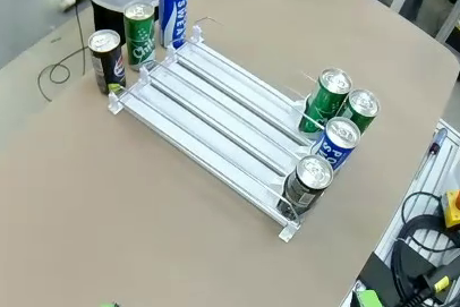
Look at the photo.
Query: How long does the blue can at pixel (340,137) measure from end to end?
A) 6.3 centimetres
B) 11.9 centimetres
Result: A
Query: Would a ruler show the blue can at pixel (340,137) as wider than 8 centimetres?
A) No
B) Yes
Result: A
Query: What is the distance between the camera and the blue can at pixel (340,137)?
A) 90.9 centimetres
B) 32.0 centimetres
C) 53.9 centimetres
Result: C
